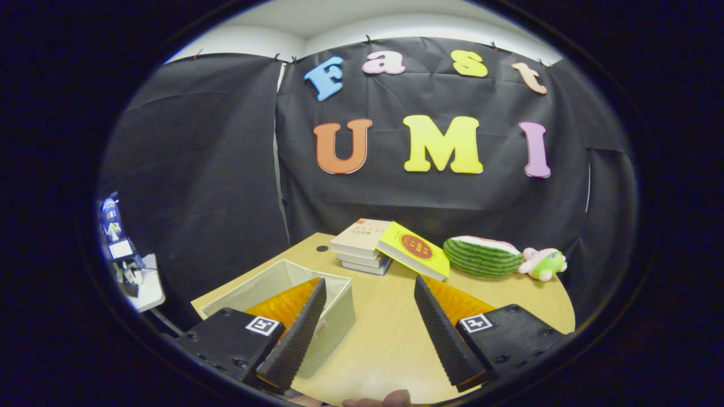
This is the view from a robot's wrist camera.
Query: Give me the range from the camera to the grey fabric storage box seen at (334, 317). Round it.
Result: Estimated at 27 centimetres.
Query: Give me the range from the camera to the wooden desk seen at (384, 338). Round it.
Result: Estimated at 31 centimetres.
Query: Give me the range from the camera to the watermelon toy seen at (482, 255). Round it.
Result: Estimated at 49 centimetres.
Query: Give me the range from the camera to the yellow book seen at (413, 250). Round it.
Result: Estimated at 56 centimetres.
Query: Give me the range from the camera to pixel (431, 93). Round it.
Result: Estimated at 67 centimetres.
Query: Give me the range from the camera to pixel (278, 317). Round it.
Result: Estimated at 8 centimetres.
